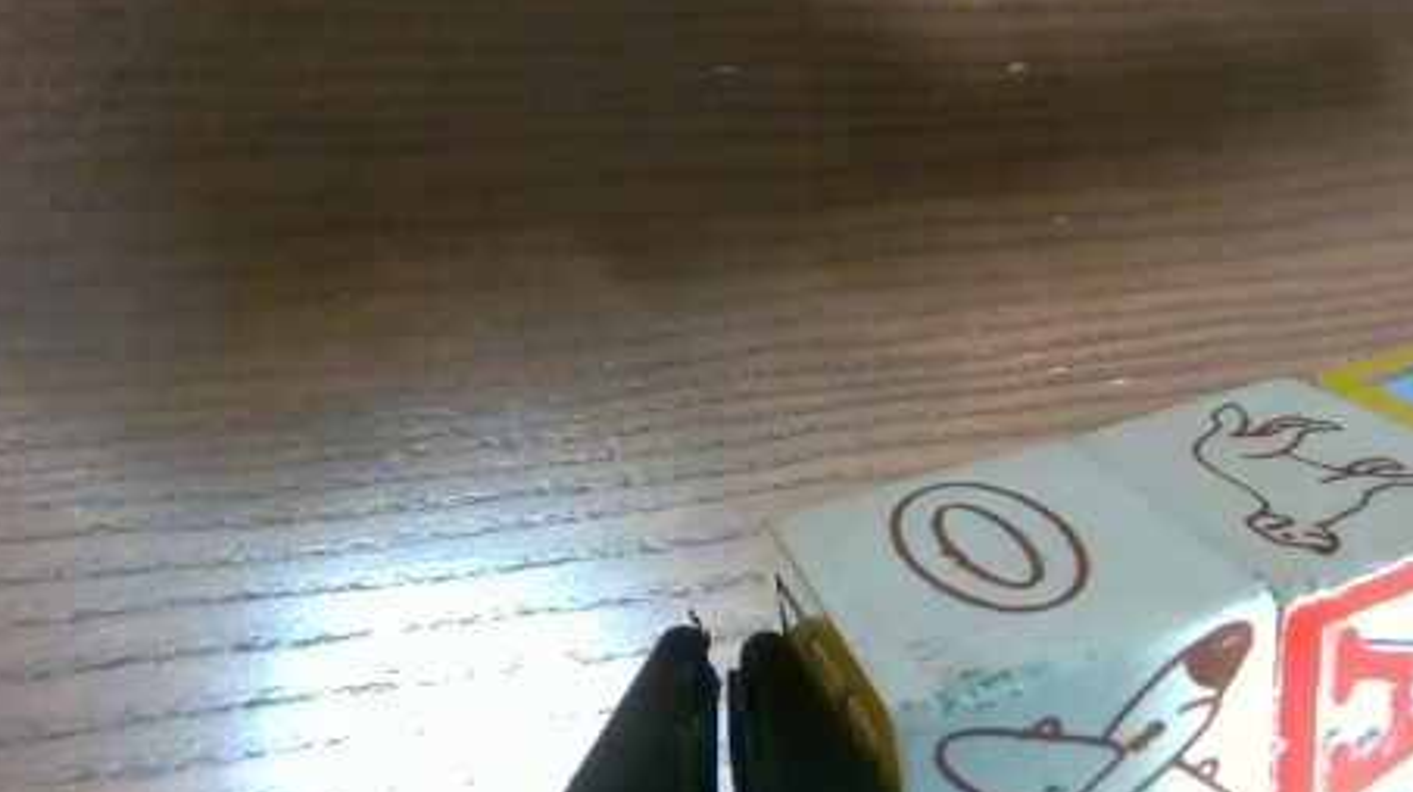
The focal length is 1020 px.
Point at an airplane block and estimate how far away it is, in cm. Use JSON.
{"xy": [1030, 634], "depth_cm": 8.0}
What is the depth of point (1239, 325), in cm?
18.7
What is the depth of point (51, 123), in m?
0.127
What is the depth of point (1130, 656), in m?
0.079
